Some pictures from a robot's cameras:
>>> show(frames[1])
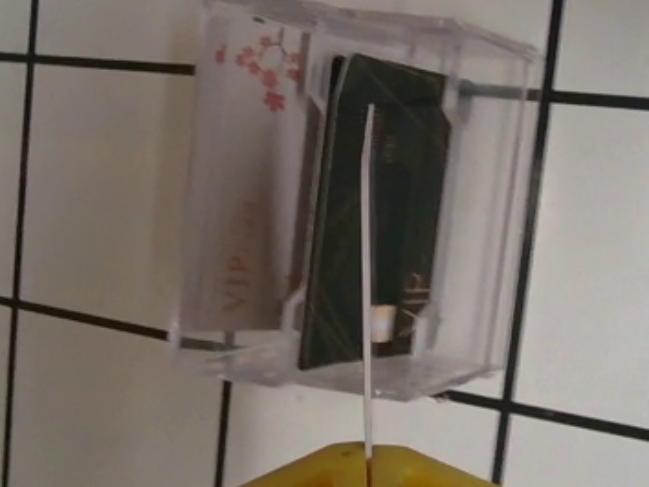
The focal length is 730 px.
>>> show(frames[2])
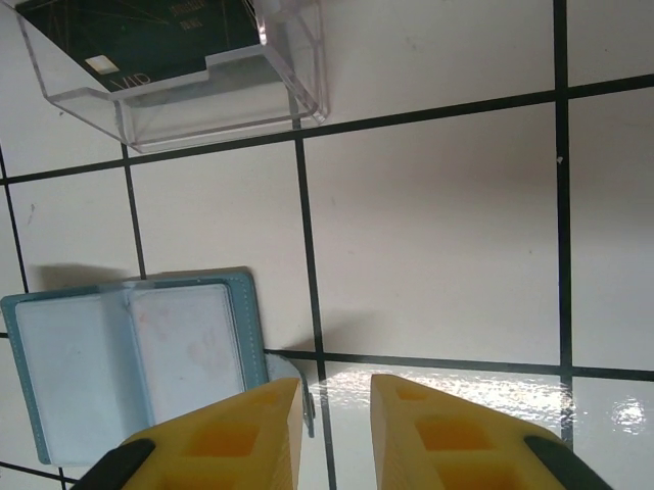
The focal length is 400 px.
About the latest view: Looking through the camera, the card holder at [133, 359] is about 22cm away.
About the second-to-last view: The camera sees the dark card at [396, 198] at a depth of 21cm.
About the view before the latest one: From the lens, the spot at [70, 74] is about 28cm away.
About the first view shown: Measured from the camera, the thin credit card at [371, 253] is 21cm away.
